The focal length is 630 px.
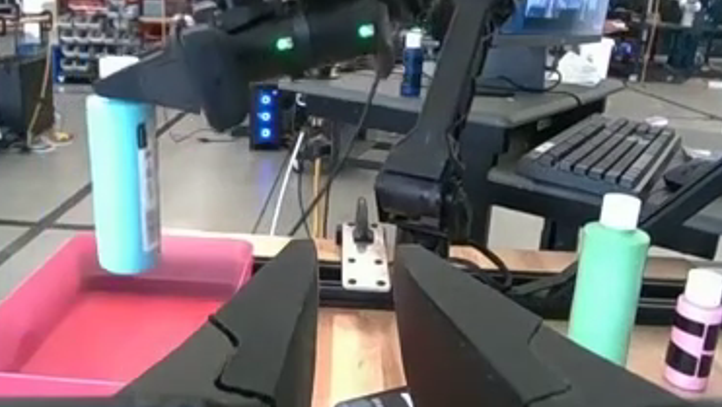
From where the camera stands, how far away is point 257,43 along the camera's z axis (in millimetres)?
420

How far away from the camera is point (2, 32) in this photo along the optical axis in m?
3.80

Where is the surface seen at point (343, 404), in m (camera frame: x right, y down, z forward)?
(-0.014, 0.137, 0.444)

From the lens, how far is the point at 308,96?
44.47 inches

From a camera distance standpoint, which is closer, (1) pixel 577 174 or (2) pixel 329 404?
(2) pixel 329 404

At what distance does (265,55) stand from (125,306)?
0.33 m

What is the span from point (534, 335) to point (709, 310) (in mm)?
551

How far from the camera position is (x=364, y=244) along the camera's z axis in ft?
2.48

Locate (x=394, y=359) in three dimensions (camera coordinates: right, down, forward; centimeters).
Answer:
(2.7, 13.8, 58.0)

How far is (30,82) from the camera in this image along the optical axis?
3.96 meters

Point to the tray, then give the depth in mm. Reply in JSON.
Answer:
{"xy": [92, 341], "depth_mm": 558}

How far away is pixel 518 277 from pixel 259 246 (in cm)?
30.2

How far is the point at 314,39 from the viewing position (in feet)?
1.40

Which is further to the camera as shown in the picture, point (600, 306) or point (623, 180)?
point (623, 180)

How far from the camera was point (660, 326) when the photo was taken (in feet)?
2.20

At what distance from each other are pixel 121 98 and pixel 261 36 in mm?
107

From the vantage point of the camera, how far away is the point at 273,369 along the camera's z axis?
0.211 feet

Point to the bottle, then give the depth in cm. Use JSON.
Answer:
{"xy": [123, 184], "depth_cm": 44.3}

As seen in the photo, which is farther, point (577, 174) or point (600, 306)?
point (577, 174)
